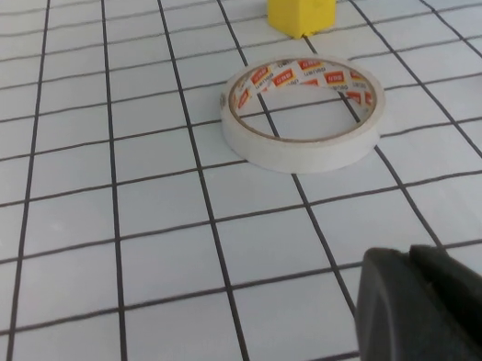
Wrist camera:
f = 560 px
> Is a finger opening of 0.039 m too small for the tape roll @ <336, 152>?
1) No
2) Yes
2
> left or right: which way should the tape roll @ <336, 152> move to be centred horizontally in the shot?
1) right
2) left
2
